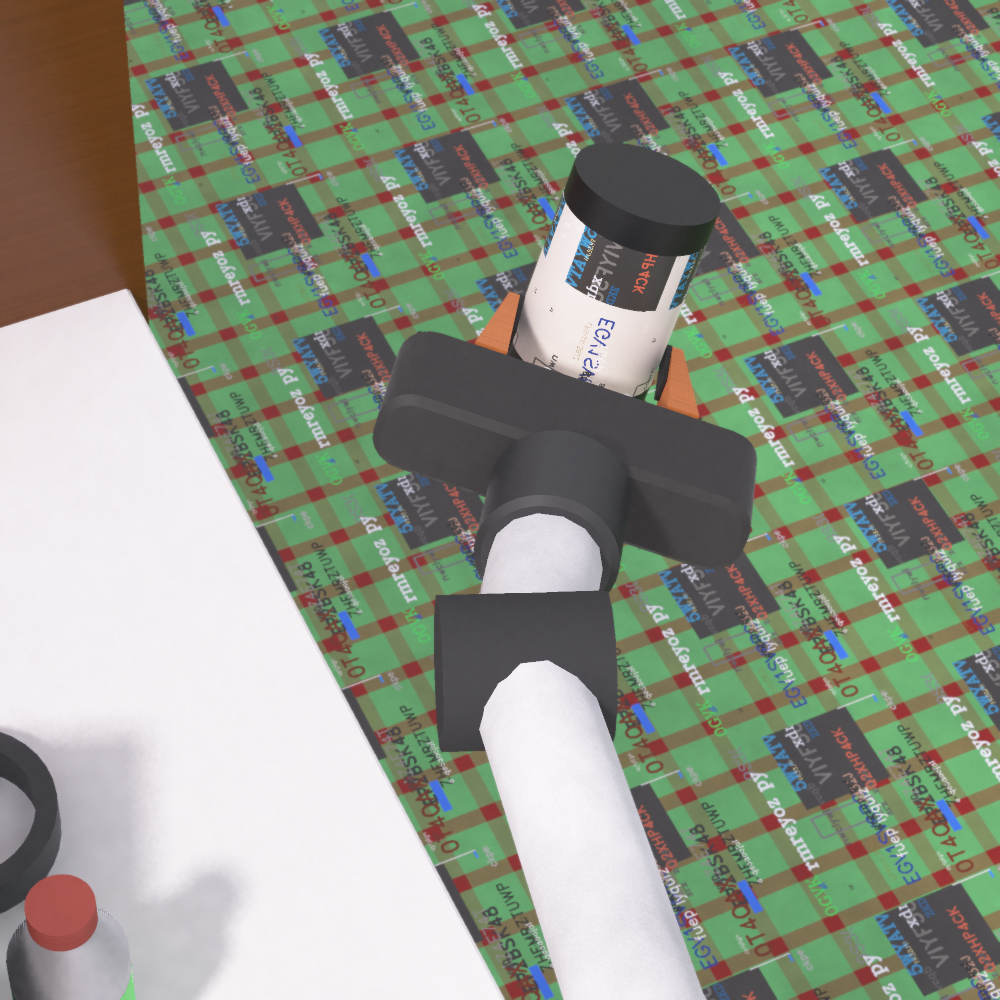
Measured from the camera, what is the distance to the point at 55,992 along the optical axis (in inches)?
47.36

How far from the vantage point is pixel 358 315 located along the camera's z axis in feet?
9.128

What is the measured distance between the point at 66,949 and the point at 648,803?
1.300m

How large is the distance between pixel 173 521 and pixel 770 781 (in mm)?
1082

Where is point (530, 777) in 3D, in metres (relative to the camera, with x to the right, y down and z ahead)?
(0.010, 0.092, 0.929)

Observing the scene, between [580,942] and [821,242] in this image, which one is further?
[821,242]

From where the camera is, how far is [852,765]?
248.2 centimetres

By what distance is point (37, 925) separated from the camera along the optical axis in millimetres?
1183

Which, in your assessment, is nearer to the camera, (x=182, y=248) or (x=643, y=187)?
(x=643, y=187)

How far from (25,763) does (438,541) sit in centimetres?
126.1

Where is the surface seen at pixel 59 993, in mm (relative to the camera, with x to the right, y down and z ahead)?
(-188, 211, 1203)

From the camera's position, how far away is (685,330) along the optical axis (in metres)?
2.789

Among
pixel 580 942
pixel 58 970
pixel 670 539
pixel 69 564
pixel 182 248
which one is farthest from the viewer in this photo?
pixel 182 248

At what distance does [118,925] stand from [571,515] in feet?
1.071

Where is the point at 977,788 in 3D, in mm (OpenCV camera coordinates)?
(419, 253, 2473)

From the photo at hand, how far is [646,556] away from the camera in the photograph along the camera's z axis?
102.93 inches

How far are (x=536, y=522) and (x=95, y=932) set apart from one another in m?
0.307

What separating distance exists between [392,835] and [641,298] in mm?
352

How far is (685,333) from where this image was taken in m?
2.787

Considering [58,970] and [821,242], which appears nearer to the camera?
[58,970]

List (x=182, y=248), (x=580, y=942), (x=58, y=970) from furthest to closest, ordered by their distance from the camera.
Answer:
(x=182, y=248) → (x=58, y=970) → (x=580, y=942)

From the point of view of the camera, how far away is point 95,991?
3.963 ft

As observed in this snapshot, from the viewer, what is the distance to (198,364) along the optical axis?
8.969 ft
